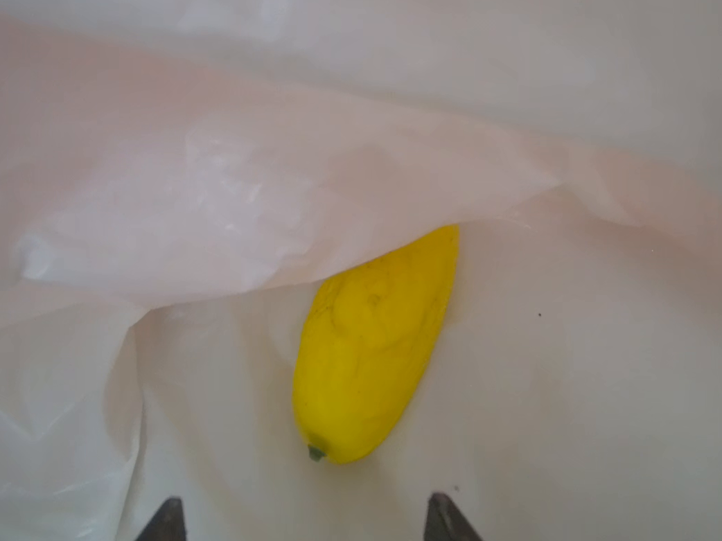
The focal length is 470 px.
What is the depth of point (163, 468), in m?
0.179
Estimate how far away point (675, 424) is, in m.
0.184
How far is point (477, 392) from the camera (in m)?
0.194
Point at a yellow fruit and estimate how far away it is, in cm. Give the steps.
Pixel: (377, 310)
Edges: (308, 314), (429, 358)
Span in pixels = sqrt((429 - 308)^2 + (358 - 314)^2) = 129 px
Physical span: about 4.9 cm
Depth = focal length * physical span / span in pixels = 470 * 4.9 / 129 = 17.9 cm
